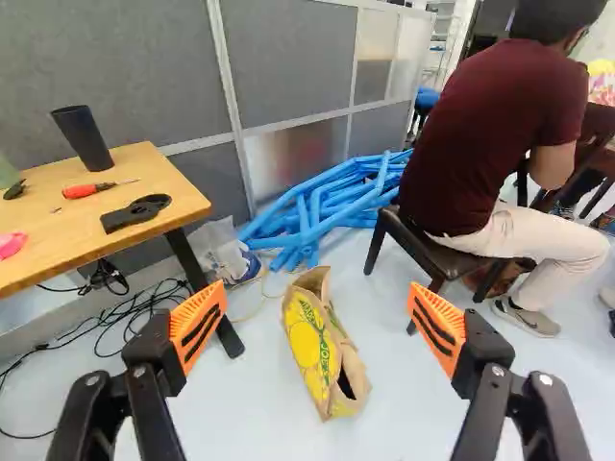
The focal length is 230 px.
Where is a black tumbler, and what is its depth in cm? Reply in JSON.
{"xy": [75, 122], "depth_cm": 59.4}
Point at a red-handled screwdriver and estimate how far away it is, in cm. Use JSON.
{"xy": [80, 191], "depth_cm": 56.2}
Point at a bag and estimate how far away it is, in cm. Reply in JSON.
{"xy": [332, 367], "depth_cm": 73.9}
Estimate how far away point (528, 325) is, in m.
1.046
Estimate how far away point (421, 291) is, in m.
0.161
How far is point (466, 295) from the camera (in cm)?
121.6
